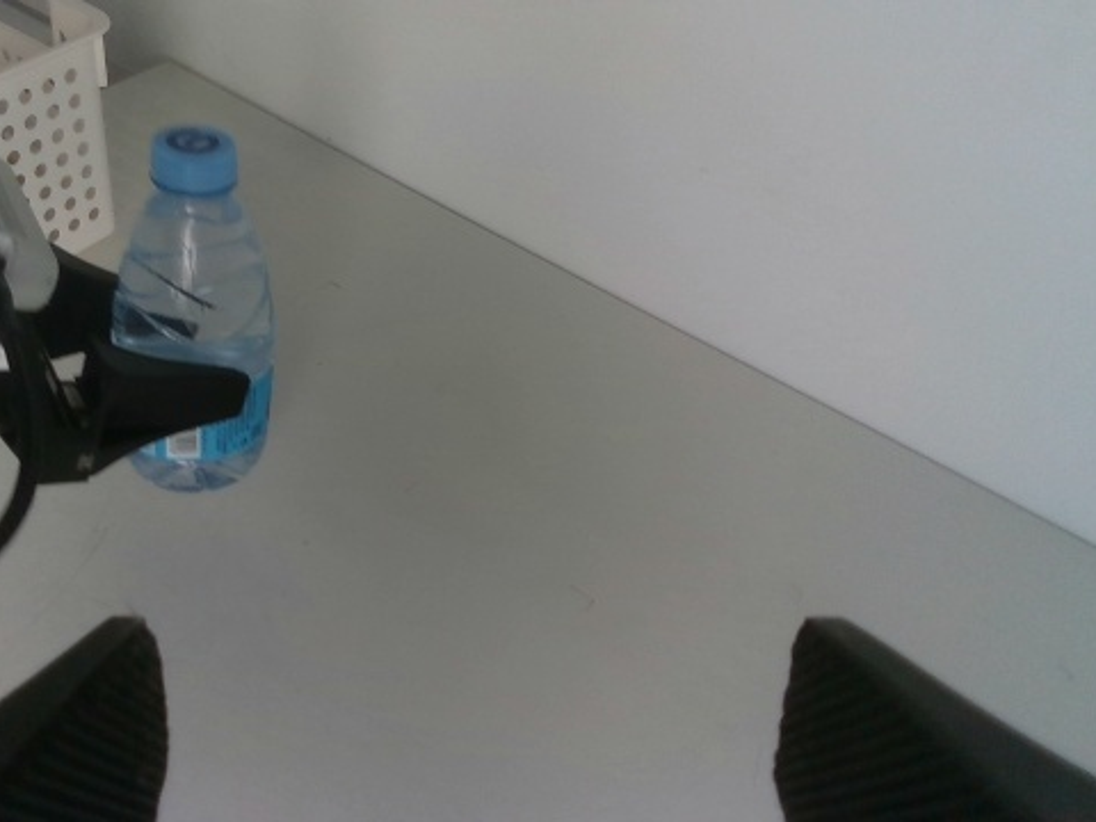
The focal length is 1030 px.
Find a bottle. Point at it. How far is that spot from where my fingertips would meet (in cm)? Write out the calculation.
Where the fingertips would meet: pixel (473, 695), depth ≈ 11.9 cm
Bottle: pixel (192, 295), depth ≈ 42.5 cm
Forward = object depth − fingertip depth = 42.5 − 11.9 = 30.6 cm
Right of the fingertips ≈ -9.7 cm
Down from the fingertips ≈ -8.2 cm
Straight-line distance = √(forward² + right² + down²) = √(30.6² + (-9.7)² + (-8.2)²) = 33.1 cm
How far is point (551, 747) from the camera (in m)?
0.456
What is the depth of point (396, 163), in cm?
72.6
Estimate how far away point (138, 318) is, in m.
0.422
